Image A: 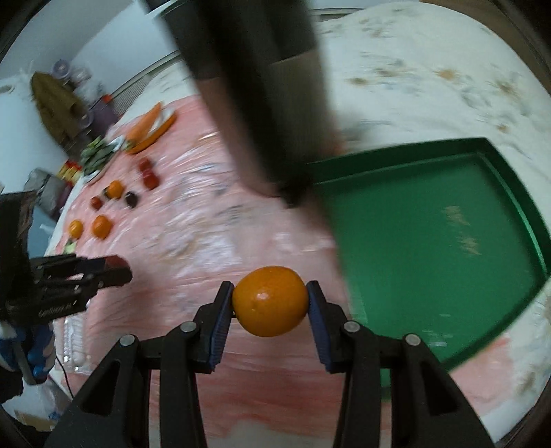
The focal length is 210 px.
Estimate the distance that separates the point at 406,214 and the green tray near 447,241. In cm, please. 5.4 centimetres
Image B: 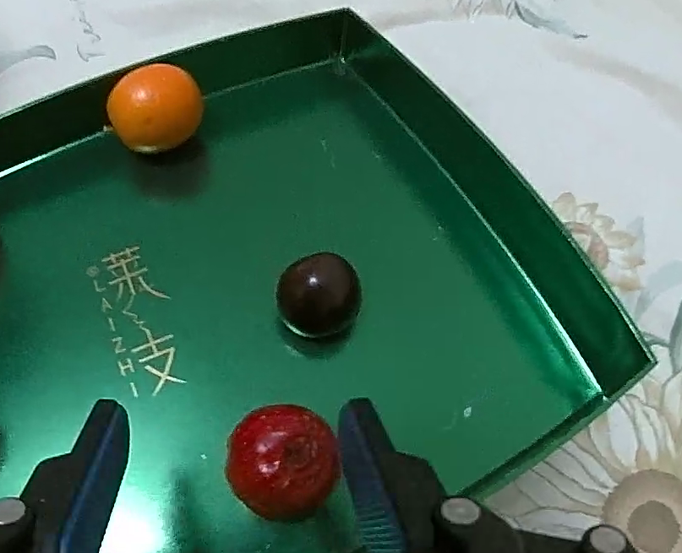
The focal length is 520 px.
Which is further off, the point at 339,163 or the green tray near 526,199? the point at 339,163
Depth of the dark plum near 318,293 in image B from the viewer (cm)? 16.8 centimetres
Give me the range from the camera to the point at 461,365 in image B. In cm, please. 18.6 centimetres
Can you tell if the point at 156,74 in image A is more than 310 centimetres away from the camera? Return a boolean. false
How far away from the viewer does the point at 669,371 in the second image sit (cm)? 18.8 centimetres
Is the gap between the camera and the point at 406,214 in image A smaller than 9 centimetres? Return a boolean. false
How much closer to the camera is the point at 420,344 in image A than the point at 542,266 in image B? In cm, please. 14.0 centimetres
